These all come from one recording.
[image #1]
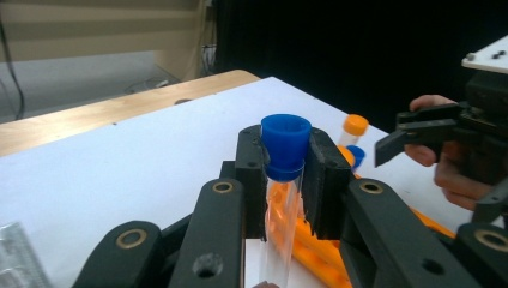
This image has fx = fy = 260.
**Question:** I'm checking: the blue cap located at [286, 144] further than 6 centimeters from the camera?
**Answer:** yes

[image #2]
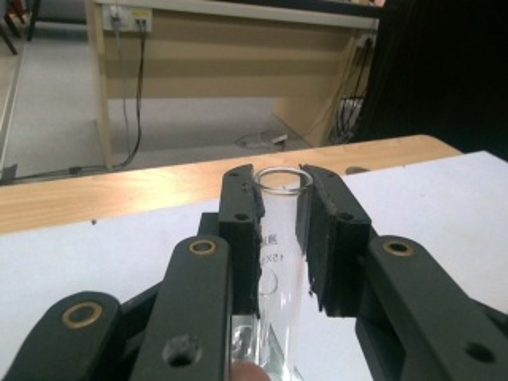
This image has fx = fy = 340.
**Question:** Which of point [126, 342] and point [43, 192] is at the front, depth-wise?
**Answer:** point [126, 342]

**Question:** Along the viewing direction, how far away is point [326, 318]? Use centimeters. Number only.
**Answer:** 25.2

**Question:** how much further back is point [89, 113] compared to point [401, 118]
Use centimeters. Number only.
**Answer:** 56.7

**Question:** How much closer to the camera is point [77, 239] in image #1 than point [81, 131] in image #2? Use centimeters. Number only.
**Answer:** 157.0

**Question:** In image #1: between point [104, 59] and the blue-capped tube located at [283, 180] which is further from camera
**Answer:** point [104, 59]

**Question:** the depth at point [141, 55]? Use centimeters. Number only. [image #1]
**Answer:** 228.0

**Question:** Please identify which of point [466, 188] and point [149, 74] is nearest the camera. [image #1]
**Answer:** point [466, 188]

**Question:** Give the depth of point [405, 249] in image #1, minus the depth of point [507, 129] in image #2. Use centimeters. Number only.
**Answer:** -107.4

